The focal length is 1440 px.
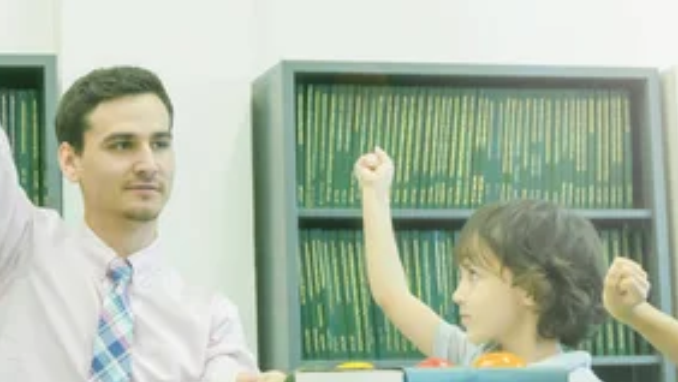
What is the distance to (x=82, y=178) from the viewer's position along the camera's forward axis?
2.55m

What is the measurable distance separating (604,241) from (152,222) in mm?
1322

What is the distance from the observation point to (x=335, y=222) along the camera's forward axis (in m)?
3.32

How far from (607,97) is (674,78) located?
16 centimetres

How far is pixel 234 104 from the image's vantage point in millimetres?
3403

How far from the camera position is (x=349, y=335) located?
3.24m

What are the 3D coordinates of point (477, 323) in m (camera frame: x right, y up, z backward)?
(0.20, -0.19, -2.11)

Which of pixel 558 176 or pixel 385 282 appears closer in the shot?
pixel 385 282

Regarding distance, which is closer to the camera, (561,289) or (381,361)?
(561,289)

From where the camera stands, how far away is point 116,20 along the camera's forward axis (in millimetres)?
3329

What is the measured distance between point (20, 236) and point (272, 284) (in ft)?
3.06

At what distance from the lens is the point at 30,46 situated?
3403 millimetres

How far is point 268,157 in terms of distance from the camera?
3319 millimetres

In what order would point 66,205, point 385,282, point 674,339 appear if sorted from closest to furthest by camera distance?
point 674,339 < point 385,282 < point 66,205

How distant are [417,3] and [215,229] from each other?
2.71 ft

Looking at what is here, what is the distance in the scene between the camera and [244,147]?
11.1 ft

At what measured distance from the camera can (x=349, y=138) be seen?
10.8 feet

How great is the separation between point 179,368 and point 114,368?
118mm

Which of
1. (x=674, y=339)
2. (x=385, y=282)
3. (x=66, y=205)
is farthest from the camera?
(x=66, y=205)

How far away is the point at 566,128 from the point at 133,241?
4.24ft

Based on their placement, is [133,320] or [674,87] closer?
[133,320]

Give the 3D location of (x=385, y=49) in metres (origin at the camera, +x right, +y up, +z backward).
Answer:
(0.12, 0.36, -3.64)

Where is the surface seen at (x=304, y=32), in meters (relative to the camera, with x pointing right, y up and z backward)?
(-0.09, 0.39, -3.58)
